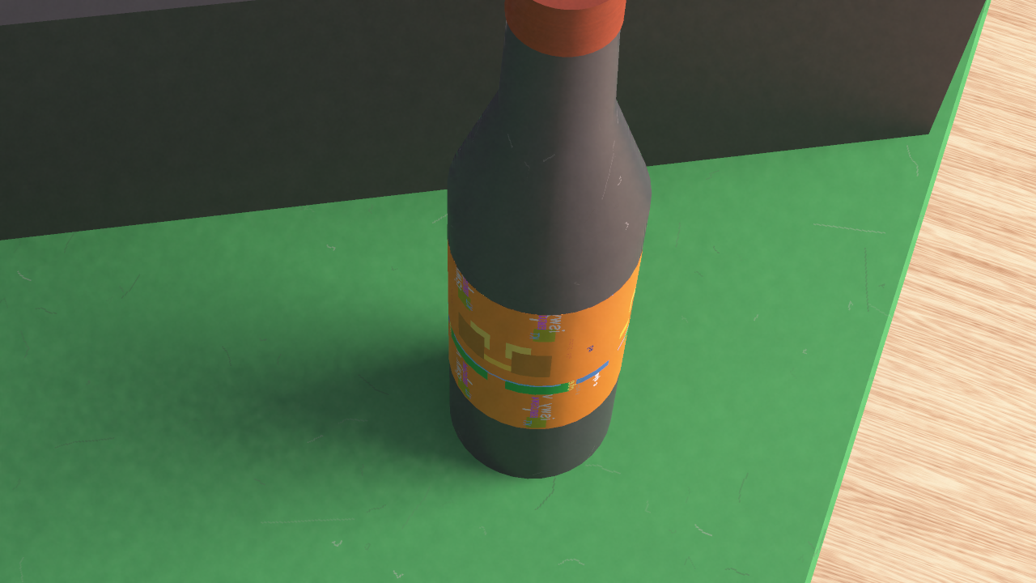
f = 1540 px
Query: Along the viewing direction, how far away is pixel <518, 448>? In millimetres, please.
Result: 531 millimetres.
Query: Along the viewing direction, how far away is the bottle located at <545, 244>? In millimetres, please.
Result: 427 millimetres.
Query: Along the viewing direction, how far away is pixel <2, 151>? In millimetres, please.
Result: 552 millimetres.
Query: Along the viewing direction, how far away is pixel <710, 265>? In millimetres, please.
Result: 601 millimetres.
Query: Along the viewing direction, how far away is pixel <338, 2>? In millimetres, please.
Result: 514 millimetres.
